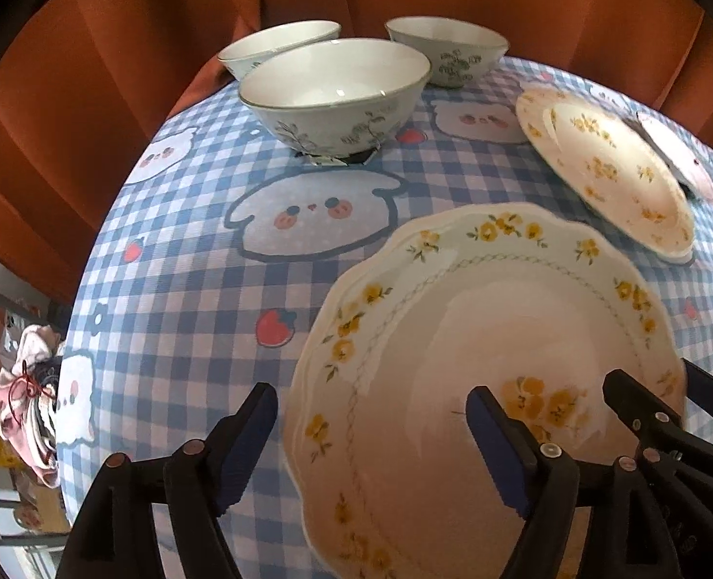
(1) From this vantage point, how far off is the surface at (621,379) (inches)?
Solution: I'd say 3.7 inches.
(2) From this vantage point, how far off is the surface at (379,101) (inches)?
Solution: I'd say 5.3 inches.
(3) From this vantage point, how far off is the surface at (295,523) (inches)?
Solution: I'd say 4.5 inches.
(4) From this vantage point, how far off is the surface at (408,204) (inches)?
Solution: I'd say 7.3 inches.
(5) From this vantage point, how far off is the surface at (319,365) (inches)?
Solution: I'd say 4.4 inches.
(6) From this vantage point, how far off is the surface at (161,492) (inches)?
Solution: I'd say 2.2 inches.
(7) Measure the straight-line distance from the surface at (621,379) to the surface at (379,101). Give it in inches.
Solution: Roughly 7.2 inches in a straight line.
